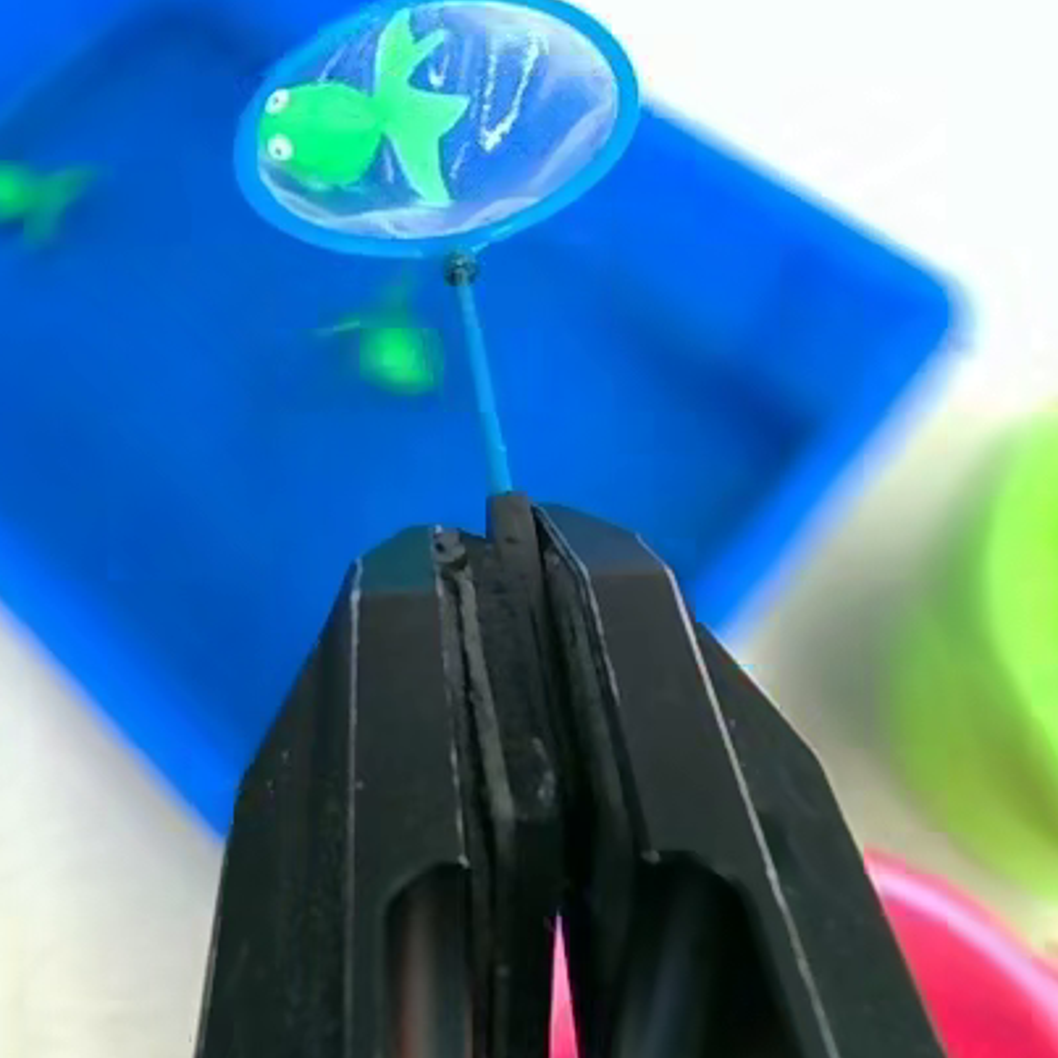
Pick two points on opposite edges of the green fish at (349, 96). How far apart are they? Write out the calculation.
True size ≈ 3.4 cm
Endpoints: (291, 87), (459, 115)
Size in pixels = √((459 − 291)² + (115 − 87)²) = 170 px
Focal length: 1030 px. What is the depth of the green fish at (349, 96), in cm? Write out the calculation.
Depth = focal length × true size ÷ size in pixels = 1030 × 3.4 ÷ 170 = 20.6 cm
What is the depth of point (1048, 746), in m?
0.17
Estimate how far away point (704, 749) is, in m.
0.06
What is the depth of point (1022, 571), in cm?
18.4
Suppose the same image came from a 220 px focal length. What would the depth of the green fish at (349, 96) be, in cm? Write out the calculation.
Depth = focal length × true size ÷ size in pixels = 220 × 3.4 ÷ 170 = 4.4 cm
